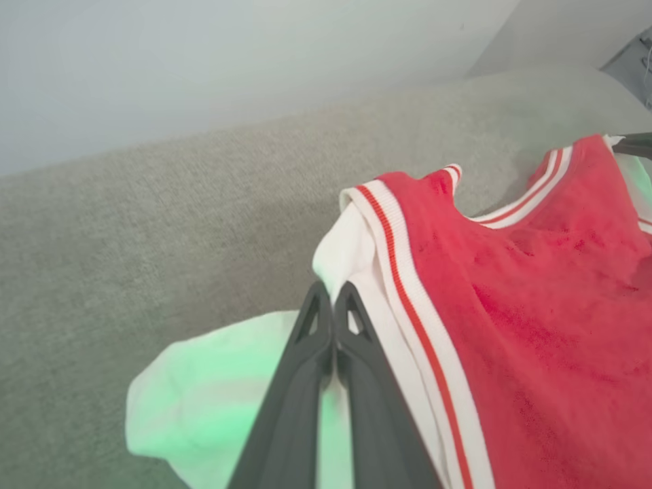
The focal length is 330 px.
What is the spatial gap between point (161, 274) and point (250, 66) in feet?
0.70

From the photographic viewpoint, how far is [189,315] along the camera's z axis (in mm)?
170

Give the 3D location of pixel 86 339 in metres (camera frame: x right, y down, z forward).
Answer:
(-0.109, 0.044, 0.155)

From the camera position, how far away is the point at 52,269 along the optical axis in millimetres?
167

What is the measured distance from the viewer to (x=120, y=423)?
0.468ft

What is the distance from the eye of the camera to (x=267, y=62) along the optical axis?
0.30m

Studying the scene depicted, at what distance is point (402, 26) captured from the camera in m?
0.33

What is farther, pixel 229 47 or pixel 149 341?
pixel 229 47

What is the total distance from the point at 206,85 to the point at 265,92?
60mm

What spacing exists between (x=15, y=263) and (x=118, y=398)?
0.09 m

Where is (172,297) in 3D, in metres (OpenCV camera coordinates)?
(-0.078, 0.027, 0.173)

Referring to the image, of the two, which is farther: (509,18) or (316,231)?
(509,18)

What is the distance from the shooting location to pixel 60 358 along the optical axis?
149 millimetres

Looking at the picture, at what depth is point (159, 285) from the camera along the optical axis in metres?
0.17

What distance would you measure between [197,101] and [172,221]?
0.16 meters

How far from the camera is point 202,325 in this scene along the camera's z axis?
0.17m

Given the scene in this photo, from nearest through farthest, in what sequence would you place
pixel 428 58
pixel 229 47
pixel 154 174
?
pixel 154 174 → pixel 229 47 → pixel 428 58

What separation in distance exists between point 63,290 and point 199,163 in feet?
0.34

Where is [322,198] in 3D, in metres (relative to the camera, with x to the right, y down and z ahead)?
(-0.002, -0.031, 0.224)

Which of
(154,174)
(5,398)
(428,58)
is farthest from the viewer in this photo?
(428,58)

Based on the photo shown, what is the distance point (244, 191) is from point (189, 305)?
8.0 cm

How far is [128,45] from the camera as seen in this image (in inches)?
9.26

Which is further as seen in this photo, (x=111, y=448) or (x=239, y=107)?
(x=239, y=107)
